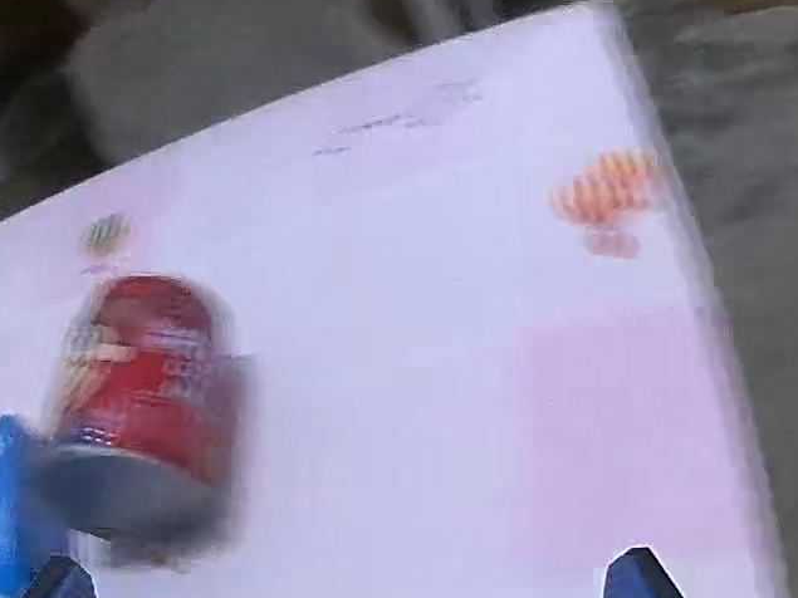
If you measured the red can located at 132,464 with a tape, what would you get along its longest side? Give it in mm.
101 mm
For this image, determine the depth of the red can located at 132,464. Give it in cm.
24.7 cm
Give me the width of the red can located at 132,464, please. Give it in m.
0.064 m
